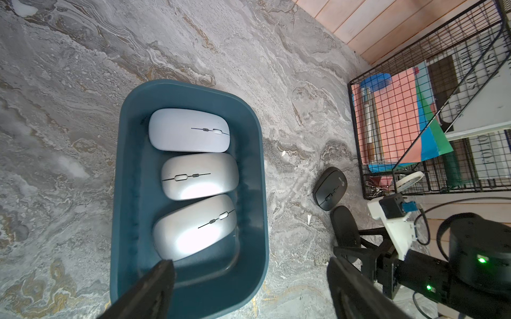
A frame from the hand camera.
Prompt: fingertips to the grey mouse at (x=329, y=191), forward component along the gripper's pointing direction only? Report lengths in m. Tell me briefly.
Response: 0.234m forward.

Prompt: fingertips to the white mouse at (x=183, y=130), forward component along the gripper's pointing direction only? Report lengths in m. Tell me briefly.
Response: 0.174m forward.

Prompt: fingertips to the silver mouse at (x=185, y=231), forward component along the gripper's pointing direction only? Report lengths in m. Tell me briefly.
Response: 0.101m forward.

Prompt: fingertips to the dark teal storage box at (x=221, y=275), forward component along the gripper's pointing direction only? Report lengths in m. Tell me briefly.
Response: 0.098m forward.

